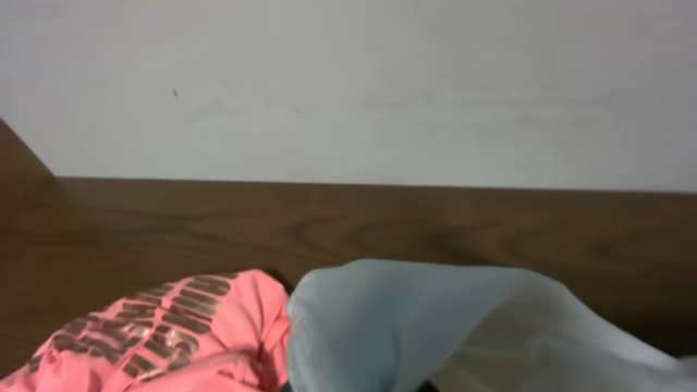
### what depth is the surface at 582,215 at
470 millimeters

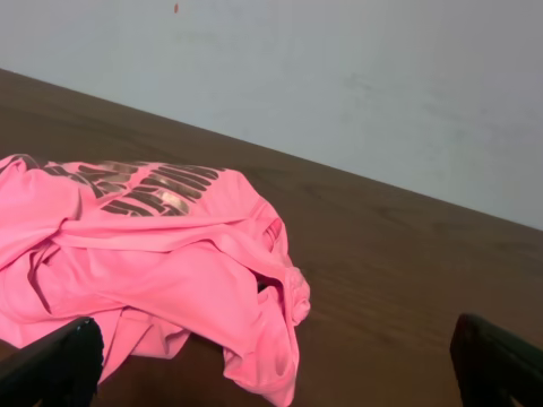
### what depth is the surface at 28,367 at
68 millimeters

